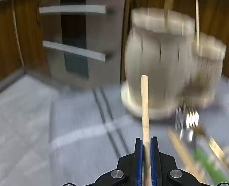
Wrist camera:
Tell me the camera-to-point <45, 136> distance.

33.0 in

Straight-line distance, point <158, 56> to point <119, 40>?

19.3 in

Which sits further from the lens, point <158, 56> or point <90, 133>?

point <90, 133>

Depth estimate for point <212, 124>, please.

9.3 in

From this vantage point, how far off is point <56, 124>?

9.6 in

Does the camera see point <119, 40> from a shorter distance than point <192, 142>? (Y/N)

N

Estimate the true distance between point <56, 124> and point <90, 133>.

2.5 in

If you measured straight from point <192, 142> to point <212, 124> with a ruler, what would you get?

2.6 in

